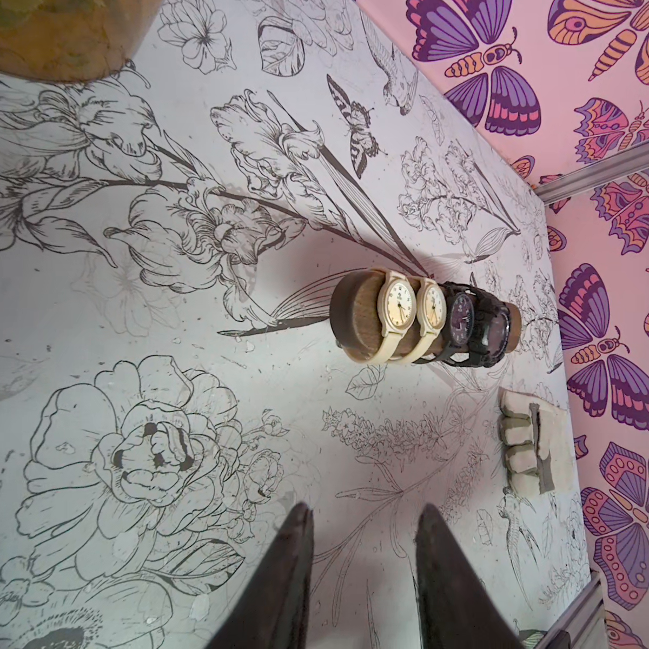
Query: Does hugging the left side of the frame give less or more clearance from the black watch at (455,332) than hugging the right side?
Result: more
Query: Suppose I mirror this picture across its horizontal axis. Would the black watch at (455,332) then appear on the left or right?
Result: right
